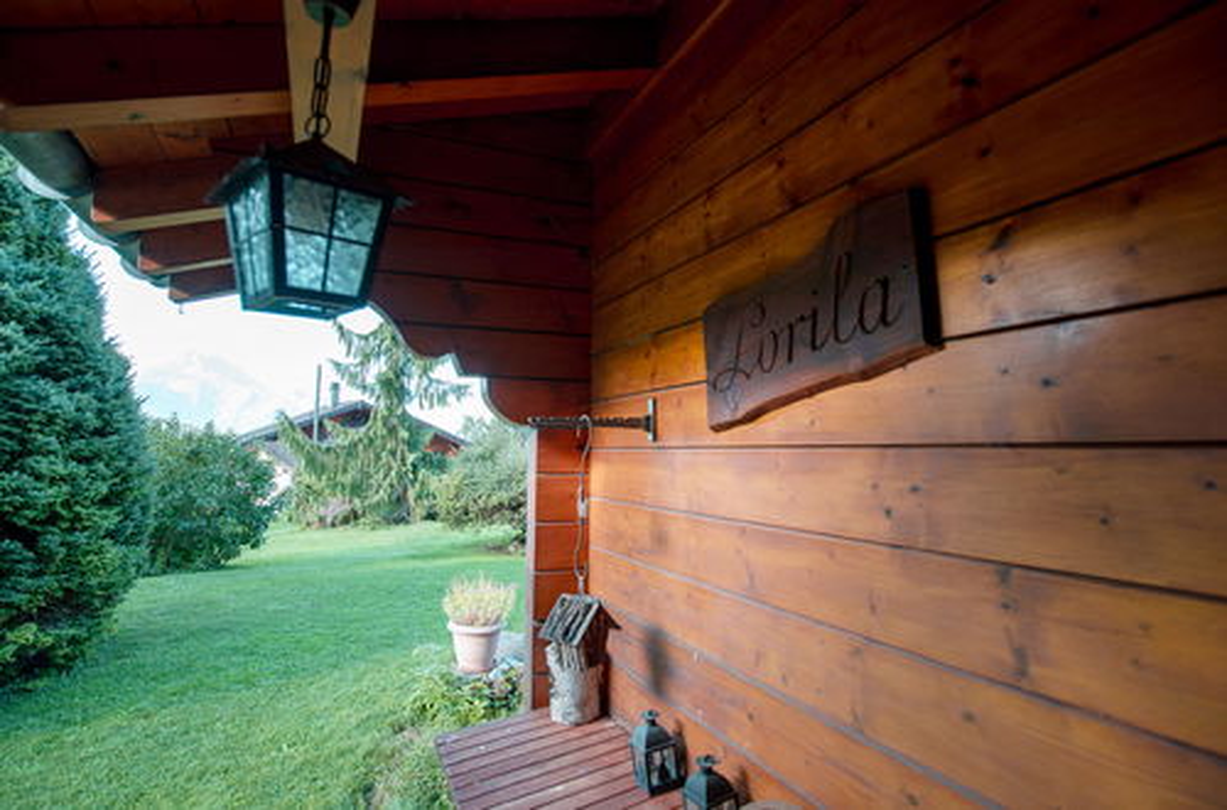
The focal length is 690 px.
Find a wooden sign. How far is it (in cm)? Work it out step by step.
Location: (825, 315)
Endpoints: (707, 398), (926, 244)
Apparent size = sqrt((926 - 707)^2 + (398 - 244)^2) = 268 px
True size: about 51.0 cm
Distance from the camera = focal length * true size / apparent size = 690 * 51.0 / 268 = 131.3 cm
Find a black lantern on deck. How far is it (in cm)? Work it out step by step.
Location: (656, 757)
Endpoints: (644, 713), (663, 791)
Apparent size = sqrt((663 - 644)^2 + (791 - 713)^2) = 80 px
True size: about 19.6 cm
Distance from the camera = focal length * true size / apparent size = 690 * 19.6 / 80 = 169.1 cm
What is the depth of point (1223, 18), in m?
0.913
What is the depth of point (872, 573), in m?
1.243
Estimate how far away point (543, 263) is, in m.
2.304
